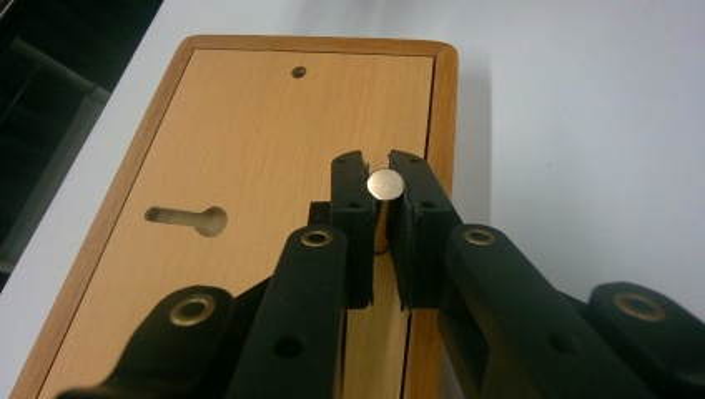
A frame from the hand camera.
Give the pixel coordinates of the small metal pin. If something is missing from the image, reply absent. x=383, y=183
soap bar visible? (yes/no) No.
